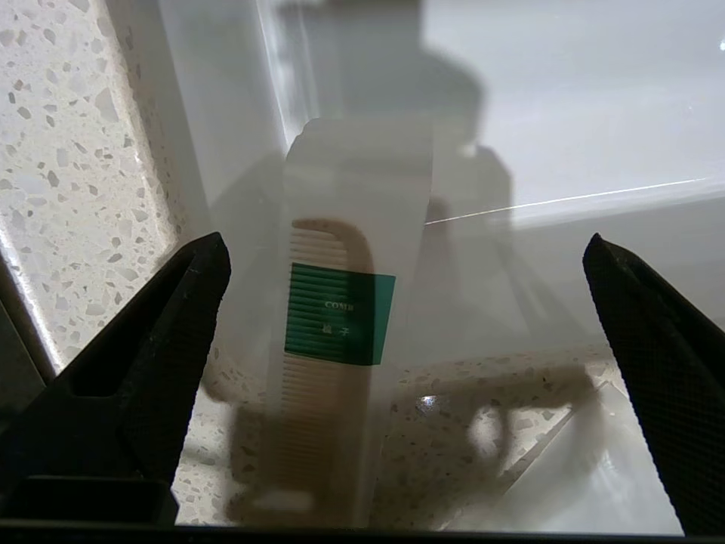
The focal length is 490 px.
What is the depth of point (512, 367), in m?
0.153
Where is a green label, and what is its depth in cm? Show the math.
Position in the image: (338, 308)
Endpoints: (287, 309), (387, 322)
Span in the image = √((387 − 287)² + (322 − 309)²) = 101 px
Physical span ≈ 2.9 cm
Depth = focal length × physical span ÷ span in the image = 490 × 2.9 ÷ 101 = 14.1 cm
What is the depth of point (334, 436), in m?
0.153
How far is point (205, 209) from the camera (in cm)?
15.5
